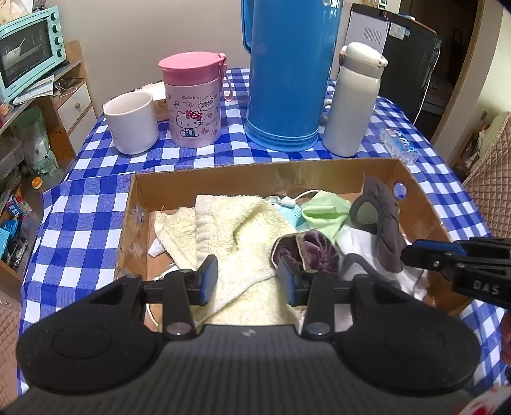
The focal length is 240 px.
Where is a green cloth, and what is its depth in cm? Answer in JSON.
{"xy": [323, 209], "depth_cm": 23.1}
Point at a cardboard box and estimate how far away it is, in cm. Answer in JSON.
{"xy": [224, 174], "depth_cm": 25.4}
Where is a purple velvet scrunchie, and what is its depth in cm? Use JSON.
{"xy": [316, 249], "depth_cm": 17.9}
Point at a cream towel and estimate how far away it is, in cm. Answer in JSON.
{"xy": [243, 223], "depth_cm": 20.7}
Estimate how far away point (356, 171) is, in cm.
28.5
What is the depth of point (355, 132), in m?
0.344
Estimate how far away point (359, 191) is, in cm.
31.6
